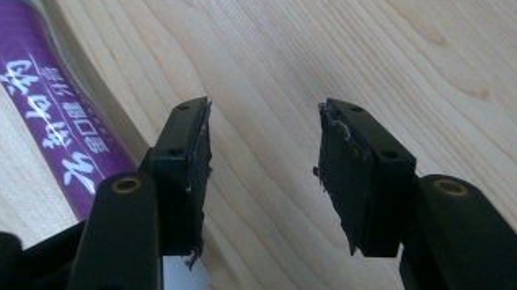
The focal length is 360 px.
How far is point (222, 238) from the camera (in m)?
0.148
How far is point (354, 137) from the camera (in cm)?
8.3
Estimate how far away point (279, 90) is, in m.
0.164
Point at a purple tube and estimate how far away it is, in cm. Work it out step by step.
Pixel: (4, 26)
Endpoints: (20, 112), (72, 80)
Size in the image = √((72 - 20)² + (112 - 80)²) = 61 px
True size ≈ 2.0 cm
Distance from the camera = focal length × true size / size in the image = 360 × 2.0 / 61 = 11.8 cm
